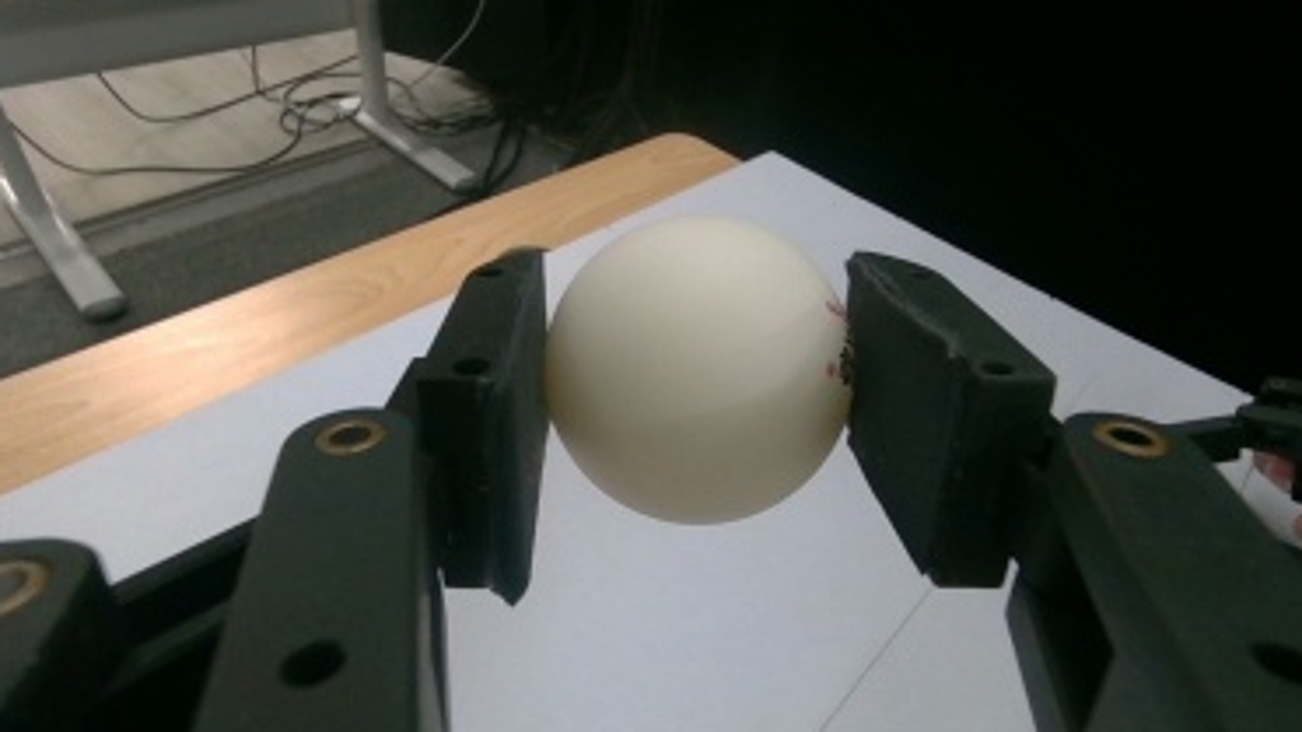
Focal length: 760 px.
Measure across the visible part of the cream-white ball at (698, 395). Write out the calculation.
Physical size ≈ 4.5 cm
Endpoints: (698, 218), (698, 523)
Size in pixels = 523 - 218 = 305 px
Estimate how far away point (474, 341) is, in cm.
8.9
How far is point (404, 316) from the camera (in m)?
0.431
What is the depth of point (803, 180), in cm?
60.9
